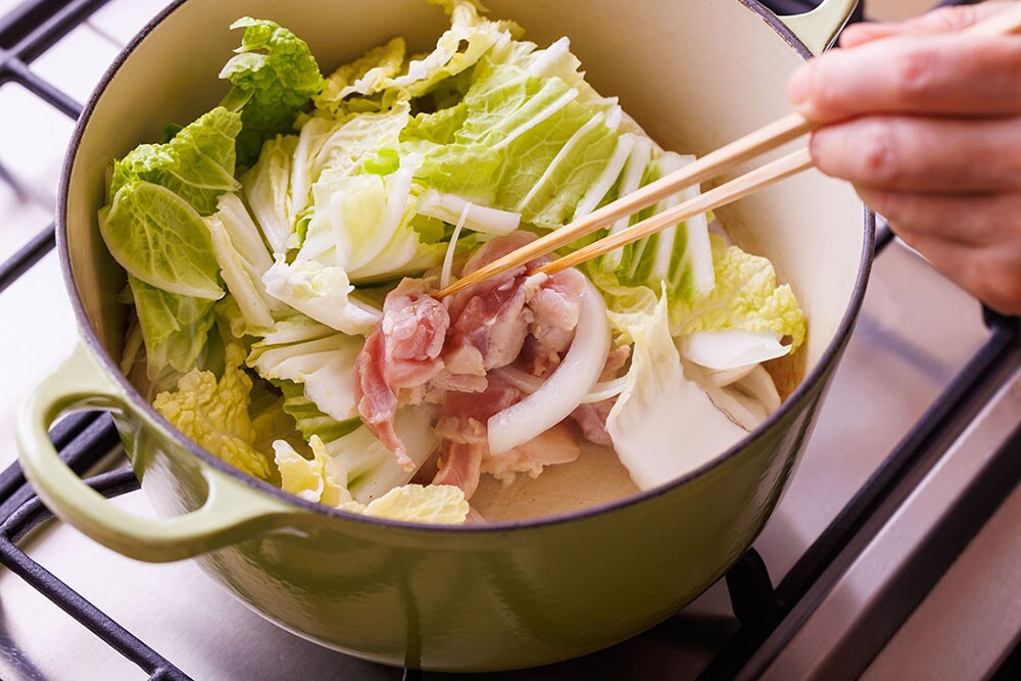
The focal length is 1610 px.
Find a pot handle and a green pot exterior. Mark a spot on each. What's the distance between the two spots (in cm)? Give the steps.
Pot handle: at (109, 520), depth ≈ 43.7 cm
Green pot exterior: at (490, 569), depth ≈ 46.0 cm
Offset across the image ≈ 10.4 cm
Depth offset = 46.0 − 43.7 = 2.3 cm
Straight-line distance = √(offset across the image² + depth offset²) = √(10.4² + 2.3²) = 10.7 cm
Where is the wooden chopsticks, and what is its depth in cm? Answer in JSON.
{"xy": [646, 196], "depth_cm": 51.7}
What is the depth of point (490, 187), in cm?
61.3
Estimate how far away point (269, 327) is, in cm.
59.3
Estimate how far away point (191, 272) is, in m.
0.581
